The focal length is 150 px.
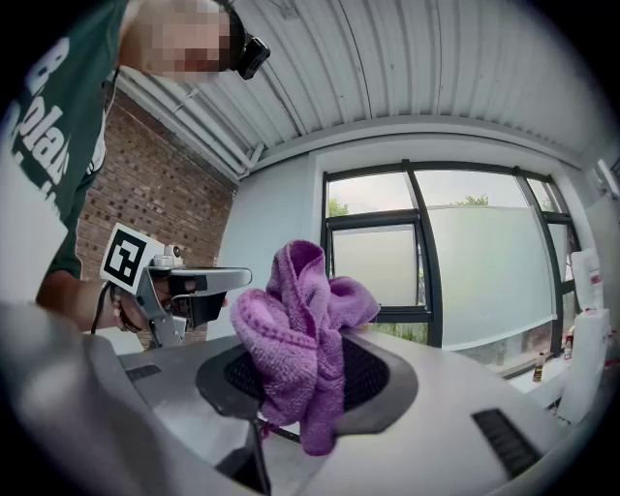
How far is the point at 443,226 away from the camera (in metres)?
1.050

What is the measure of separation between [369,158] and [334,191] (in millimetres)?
533

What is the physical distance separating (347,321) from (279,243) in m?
1.167

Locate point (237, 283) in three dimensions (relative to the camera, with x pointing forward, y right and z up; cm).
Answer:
(18.3, -9.7, -4.3)

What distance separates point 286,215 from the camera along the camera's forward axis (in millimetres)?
1285

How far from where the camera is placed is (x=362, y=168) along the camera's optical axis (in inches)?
59.25

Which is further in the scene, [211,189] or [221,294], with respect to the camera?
[211,189]

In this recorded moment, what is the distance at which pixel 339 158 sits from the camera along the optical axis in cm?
141.1

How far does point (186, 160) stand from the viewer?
43.63 inches

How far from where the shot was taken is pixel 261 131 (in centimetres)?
138.0

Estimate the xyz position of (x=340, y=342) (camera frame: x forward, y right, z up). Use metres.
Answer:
(0.081, 0.019, -0.056)

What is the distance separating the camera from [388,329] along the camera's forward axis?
3.460 feet

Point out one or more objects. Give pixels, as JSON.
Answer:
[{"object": "window", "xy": [426, 255]}, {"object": "cloth", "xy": [300, 325]}]

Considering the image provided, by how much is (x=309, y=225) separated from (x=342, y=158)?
0.907 metres

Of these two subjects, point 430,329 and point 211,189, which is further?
point 211,189

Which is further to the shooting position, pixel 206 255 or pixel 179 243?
pixel 206 255

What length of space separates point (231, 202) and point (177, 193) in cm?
67.5

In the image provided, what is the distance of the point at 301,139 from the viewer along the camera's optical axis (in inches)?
55.14
